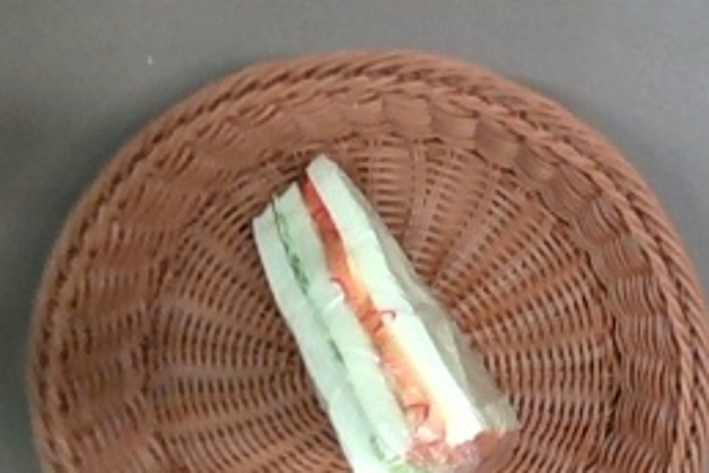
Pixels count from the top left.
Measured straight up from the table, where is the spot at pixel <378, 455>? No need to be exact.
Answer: 12 centimeters.
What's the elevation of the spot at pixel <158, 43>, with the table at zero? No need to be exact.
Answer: 0 centimeters.
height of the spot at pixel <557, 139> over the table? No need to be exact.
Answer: 5 centimeters.
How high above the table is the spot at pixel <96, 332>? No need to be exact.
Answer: 4 centimeters.
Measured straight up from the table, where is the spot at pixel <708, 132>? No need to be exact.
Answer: 0 centimeters.
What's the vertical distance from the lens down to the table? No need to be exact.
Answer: 49 centimeters.
